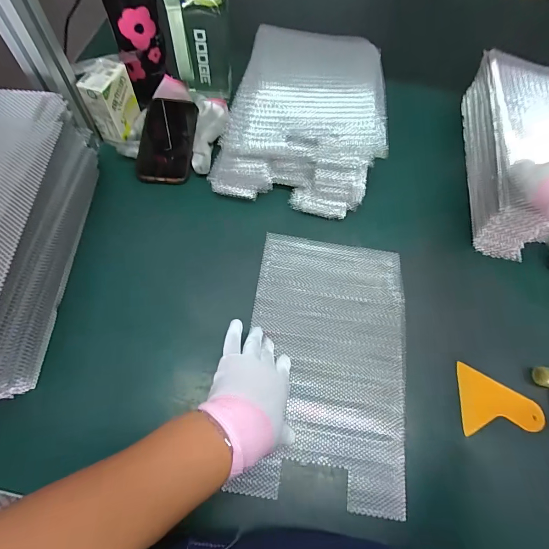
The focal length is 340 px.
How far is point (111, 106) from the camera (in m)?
0.493
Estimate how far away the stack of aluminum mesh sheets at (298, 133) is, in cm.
52.7
